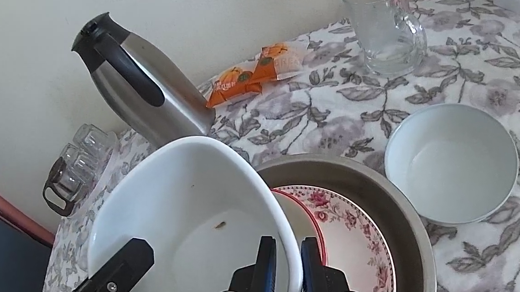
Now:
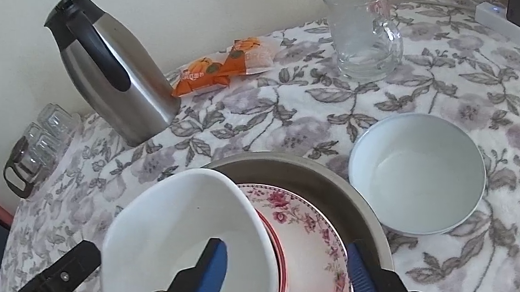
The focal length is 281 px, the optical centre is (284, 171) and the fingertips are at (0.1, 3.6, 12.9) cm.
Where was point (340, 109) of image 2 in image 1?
[372, 106]
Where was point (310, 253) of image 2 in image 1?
[352, 249]
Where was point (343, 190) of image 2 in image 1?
[381, 185]
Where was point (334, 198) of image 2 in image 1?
[373, 194]
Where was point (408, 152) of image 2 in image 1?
[441, 143]
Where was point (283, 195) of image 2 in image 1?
[322, 194]
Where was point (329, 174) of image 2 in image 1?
[366, 170]
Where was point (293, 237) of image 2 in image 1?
[336, 234]
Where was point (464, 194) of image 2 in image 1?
[498, 180]
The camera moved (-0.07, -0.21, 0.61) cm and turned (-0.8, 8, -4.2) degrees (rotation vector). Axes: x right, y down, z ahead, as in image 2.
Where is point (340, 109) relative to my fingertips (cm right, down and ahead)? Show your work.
Same point in image 1: (372, 106)
Lens distortion: small
Corrected for the turn = (372, 106) rotated by (0.8, -8, 4.2) degrees = (335, 109)
Parallax in x = 335 - 340 = -5 px, too small to triangulate
Depth by eye ~ 32.7 cm
Right of the camera ~ 6.7 cm
Down from the camera ~ -7.4 cm
Offset = (right, down, depth) - fingertips = (6.7, -7.4, 32.7) - (0.1, 3.6, 12.9) = (6.6, -11.0, 19.8) cm
Would the fingertips close on that exact spot? no
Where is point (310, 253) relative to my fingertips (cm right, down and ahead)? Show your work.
Same point in image 1: (352, 249)
Lens distortion: small
Corrected for the turn = (352, 249) rotated by (0.8, -8, 4.2) degrees = (306, 246)
Parallax in y = 246 - 253 = -7 px, too small to triangulate
Depth by eye ~ 21.0 cm
Right of the camera ~ 2.0 cm
Down from the camera ~ 6.4 cm
Offset = (right, down, depth) - fingertips = (2.0, 6.4, 21.0) - (0.1, 3.6, 12.9) = (1.9, 2.8, 8.1) cm
Would the fingertips close on that exact spot? no
